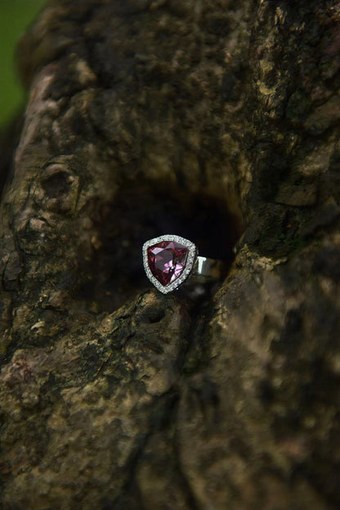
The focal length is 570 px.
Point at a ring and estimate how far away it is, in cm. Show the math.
Position in the image: (176, 263)
Opposite edges: (143, 256), (221, 272)
Span in pixels = √((221 − 143)² + (272 − 256)²) = 80 px
Actual span ≈ 1.9 cm
Depth = focal length × actual span / span in pixels = 570 × 1.9 / 80 = 13.5 cm
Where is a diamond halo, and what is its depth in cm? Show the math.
Position in the image: (185, 269)
Opposite edges: (160, 291), (180, 236)
Span in pixels = √((180 − 160)² + (291 − 236)²) = 59 px
Actual span ≈ 1.4 cm
Depth = focal length × actual span / span in pixels = 570 × 1.4 / 59 = 13.5 cm
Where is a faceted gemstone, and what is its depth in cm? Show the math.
Position in the image: (167, 260)
Opposite edges: (160, 282), (172, 241)
Span in pixels = √((172 − 160)² + (282 − 241)²) = 43 px
Actual span ≈ 1.0 cm
Depth = focal length × actual span / span in pixels = 570 × 1.0 / 43 = 13.3 cm
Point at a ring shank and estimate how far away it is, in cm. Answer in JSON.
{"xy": [208, 268], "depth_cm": 13.7}
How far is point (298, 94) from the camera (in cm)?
11.9
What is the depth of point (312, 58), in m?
0.117
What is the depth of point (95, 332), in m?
0.130
